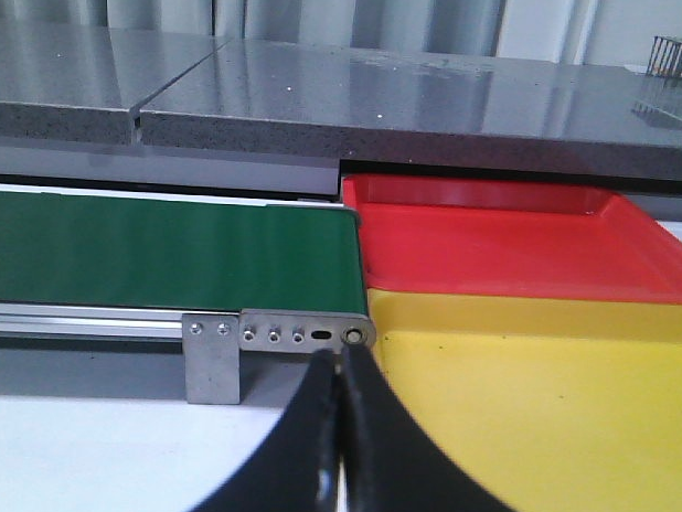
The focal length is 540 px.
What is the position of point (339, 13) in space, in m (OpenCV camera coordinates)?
(-0.003, -0.505, 1.126)

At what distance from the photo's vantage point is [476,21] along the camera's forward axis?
113.9 centimetres

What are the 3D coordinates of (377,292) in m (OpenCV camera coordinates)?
(0.028, 0.028, 0.418)

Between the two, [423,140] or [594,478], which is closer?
[594,478]

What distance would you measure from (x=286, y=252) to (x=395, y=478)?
1.060 feet

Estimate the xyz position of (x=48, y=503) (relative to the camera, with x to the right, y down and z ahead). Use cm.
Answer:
(-14.9, 12.6, 28.2)

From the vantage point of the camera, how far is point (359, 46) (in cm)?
116.0

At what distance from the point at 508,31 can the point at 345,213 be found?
2.888 feet

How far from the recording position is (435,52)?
3.829 ft

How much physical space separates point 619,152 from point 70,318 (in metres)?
0.563

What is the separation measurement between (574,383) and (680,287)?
7.64 inches

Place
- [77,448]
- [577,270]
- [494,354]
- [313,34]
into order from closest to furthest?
1. [77,448]
2. [494,354]
3. [577,270]
4. [313,34]

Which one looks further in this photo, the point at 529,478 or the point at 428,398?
the point at 428,398

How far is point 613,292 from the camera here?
43.3 centimetres

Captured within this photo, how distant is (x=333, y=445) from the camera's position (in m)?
0.080

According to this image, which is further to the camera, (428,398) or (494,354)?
(494,354)

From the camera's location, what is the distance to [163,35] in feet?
3.469

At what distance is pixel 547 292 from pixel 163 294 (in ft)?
0.937

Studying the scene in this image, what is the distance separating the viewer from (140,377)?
0.366 metres

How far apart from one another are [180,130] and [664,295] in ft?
1.594

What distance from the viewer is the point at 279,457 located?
0.245ft

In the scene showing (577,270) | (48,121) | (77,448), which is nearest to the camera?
(77,448)

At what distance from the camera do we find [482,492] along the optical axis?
0.066m
